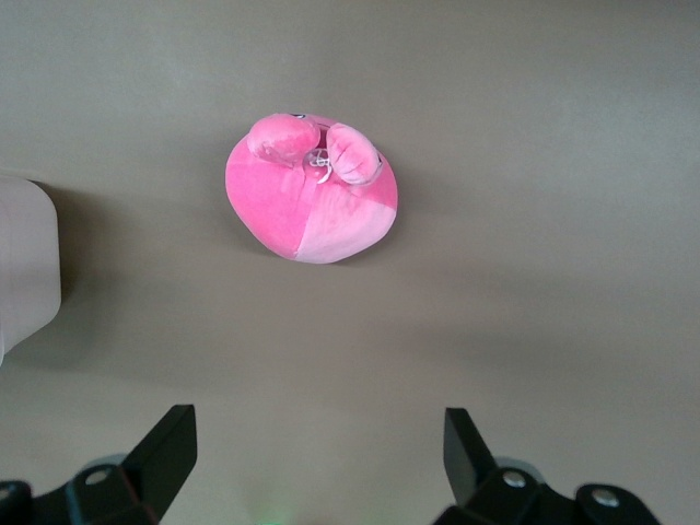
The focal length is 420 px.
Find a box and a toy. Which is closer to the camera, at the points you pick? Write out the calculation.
Box: pixel (22, 264), depth ≈ 45.8 cm
Toy: pixel (312, 202), depth ≈ 37.4 cm
Comparison: 37.4 < 45.8
Answer: toy
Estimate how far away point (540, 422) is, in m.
0.596
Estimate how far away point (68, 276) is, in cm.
55.2
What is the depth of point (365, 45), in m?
0.485
